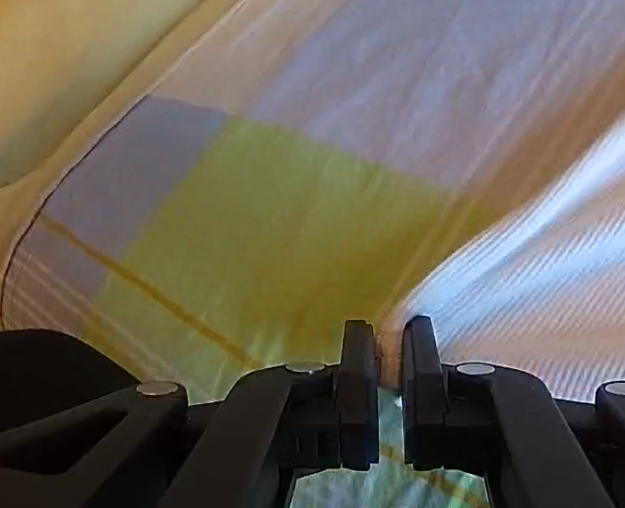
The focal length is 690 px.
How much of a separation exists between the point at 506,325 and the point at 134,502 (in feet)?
0.366

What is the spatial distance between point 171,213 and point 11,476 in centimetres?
17.7

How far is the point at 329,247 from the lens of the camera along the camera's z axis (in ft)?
0.676

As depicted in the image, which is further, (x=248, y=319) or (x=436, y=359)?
(x=248, y=319)

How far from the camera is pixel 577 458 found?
72mm

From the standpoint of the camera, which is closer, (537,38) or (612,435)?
(612,435)

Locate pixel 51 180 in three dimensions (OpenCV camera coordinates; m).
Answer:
(-0.113, -0.029, 0.280)

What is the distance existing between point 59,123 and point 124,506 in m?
0.299

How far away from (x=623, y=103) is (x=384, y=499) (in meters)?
0.134

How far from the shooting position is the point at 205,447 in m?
0.079

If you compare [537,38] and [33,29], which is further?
[33,29]

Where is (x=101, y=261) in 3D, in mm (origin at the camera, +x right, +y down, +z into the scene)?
(-75, 4, 238)

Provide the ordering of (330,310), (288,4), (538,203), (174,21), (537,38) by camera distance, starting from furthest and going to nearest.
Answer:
1. (174,21)
2. (288,4)
3. (537,38)
4. (330,310)
5. (538,203)

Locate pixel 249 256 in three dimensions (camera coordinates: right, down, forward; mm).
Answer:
(-20, 1, 215)

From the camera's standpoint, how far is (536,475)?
69 millimetres

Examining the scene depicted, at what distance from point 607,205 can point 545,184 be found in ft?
0.079

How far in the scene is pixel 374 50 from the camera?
246 mm

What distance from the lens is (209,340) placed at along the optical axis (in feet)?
0.667

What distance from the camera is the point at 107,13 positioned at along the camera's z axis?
37.4cm

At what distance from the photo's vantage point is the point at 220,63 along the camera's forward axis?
0.282 metres

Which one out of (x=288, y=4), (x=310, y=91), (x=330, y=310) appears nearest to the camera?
(x=330, y=310)

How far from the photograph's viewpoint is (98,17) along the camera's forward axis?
1.222 feet

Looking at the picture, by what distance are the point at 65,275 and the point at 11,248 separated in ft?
0.134
